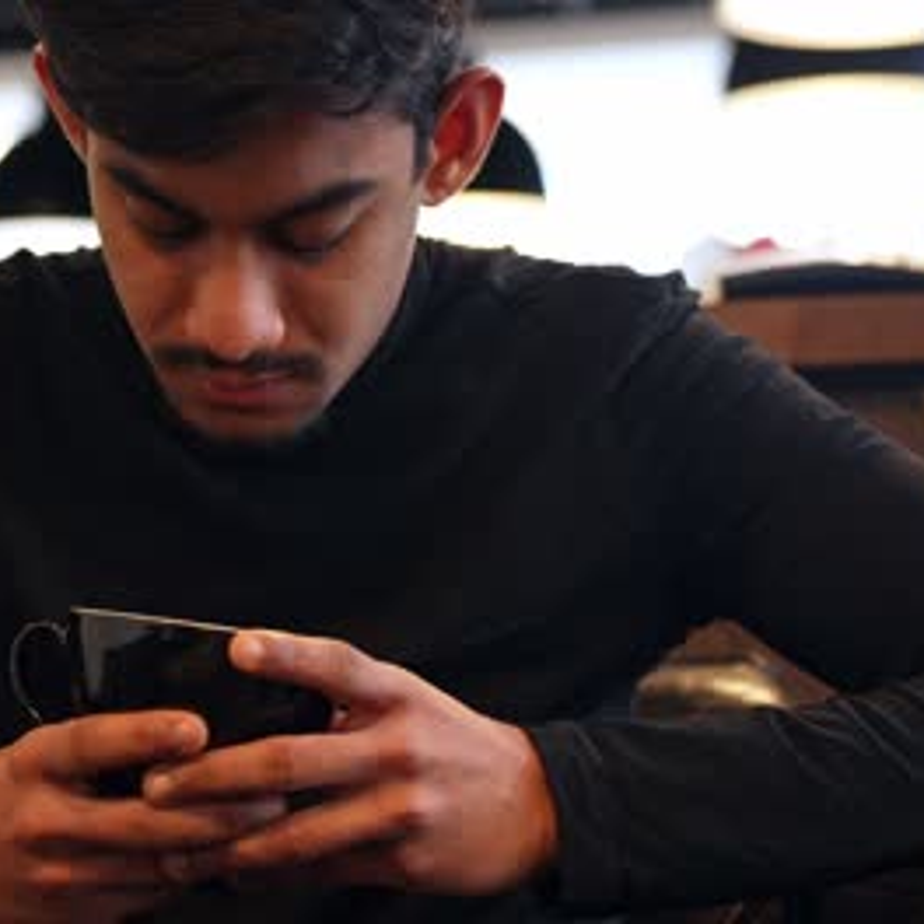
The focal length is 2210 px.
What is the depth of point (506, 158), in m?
4.543
